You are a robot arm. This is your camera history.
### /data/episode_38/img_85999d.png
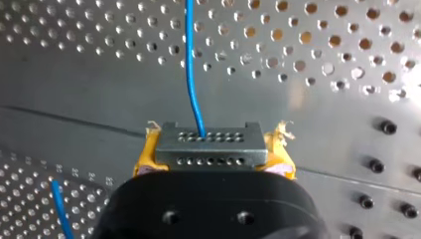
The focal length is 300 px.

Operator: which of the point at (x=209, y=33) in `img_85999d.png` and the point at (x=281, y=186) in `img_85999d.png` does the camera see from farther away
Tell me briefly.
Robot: Probably the point at (x=209, y=33) in `img_85999d.png`.
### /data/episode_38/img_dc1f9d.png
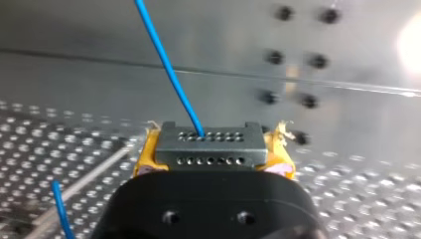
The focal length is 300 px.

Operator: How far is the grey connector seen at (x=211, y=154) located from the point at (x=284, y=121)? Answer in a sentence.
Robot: My estimate is 14cm.
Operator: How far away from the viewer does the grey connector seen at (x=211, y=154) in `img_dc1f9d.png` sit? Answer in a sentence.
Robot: The camera is 11cm from the grey connector seen at (x=211, y=154) in `img_dc1f9d.png`.
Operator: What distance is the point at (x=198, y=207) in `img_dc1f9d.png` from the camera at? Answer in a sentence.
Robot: The camera is 7cm from the point at (x=198, y=207) in `img_dc1f9d.png`.
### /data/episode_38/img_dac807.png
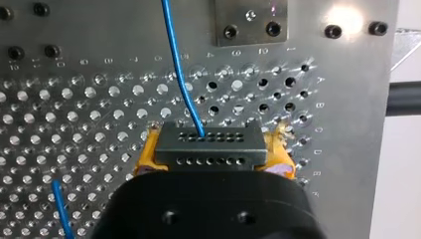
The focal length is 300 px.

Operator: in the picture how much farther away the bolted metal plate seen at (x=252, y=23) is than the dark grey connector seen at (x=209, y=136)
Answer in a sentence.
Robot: It's 9cm deeper.
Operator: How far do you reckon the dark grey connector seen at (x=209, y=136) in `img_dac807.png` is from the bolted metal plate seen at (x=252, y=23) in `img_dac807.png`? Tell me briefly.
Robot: About 12cm.
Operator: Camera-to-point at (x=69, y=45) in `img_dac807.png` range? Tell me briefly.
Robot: Roughly 23cm.
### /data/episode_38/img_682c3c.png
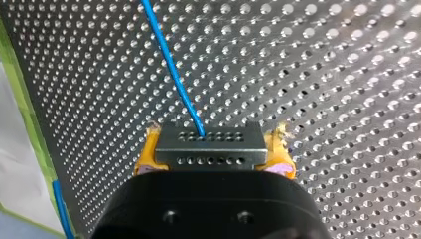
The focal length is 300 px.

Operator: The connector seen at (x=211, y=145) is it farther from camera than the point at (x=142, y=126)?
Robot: No
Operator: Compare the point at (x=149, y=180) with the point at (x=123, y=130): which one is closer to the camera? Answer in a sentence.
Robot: The point at (x=149, y=180) is nearer.
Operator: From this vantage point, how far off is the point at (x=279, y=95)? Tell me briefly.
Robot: Estimated at 31cm.
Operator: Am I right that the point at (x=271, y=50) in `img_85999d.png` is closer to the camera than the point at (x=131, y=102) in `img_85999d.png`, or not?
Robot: Yes
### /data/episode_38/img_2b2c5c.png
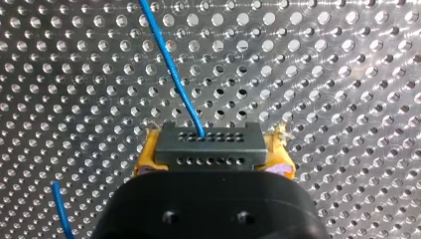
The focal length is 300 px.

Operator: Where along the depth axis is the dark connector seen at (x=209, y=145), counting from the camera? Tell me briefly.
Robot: Looks like 12cm.
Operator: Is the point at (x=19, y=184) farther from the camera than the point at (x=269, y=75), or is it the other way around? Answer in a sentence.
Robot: The point at (x=19, y=184) is farther.
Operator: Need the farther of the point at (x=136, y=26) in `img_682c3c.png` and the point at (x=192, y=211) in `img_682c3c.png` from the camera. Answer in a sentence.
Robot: The farther one is the point at (x=136, y=26) in `img_682c3c.png`.
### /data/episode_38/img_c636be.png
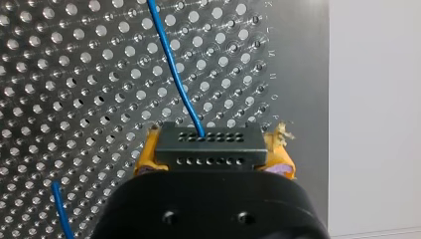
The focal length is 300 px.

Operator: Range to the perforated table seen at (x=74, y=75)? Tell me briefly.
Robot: Around 27cm.
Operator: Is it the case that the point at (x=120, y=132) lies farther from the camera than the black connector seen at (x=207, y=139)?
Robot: Yes
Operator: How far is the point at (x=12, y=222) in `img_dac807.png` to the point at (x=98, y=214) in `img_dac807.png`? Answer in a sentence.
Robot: The distance is about 10cm.
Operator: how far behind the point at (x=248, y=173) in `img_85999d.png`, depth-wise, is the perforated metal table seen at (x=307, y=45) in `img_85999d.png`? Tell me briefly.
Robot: Roughly 13cm.
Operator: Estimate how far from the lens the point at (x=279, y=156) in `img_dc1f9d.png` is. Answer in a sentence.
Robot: It's 12cm away.
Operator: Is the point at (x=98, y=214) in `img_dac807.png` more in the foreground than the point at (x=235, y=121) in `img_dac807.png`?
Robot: No
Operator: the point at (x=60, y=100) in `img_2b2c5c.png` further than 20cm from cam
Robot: Yes
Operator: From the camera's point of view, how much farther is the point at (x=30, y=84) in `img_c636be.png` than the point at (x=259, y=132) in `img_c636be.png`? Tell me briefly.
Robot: Approximately 15cm.
